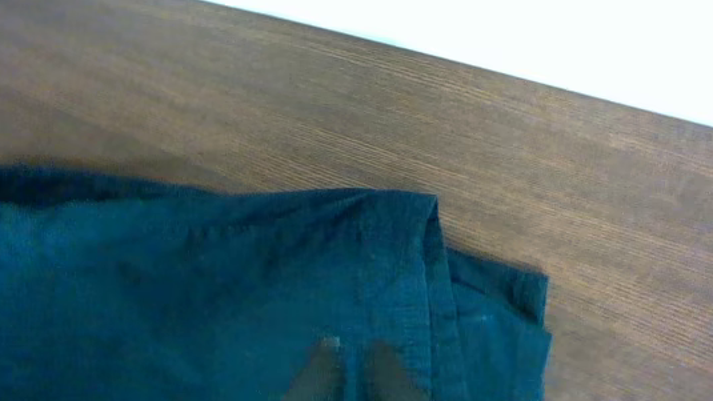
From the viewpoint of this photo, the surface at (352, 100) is 12.7 in away.
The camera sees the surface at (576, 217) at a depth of 10.2 in.
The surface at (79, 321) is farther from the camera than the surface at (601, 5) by 1.6 in.
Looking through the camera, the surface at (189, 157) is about 12.8 in away.
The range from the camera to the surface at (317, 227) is 10.8 in.
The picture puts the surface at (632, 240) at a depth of 9.8 in.
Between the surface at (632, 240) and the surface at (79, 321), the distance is 13.7 in.
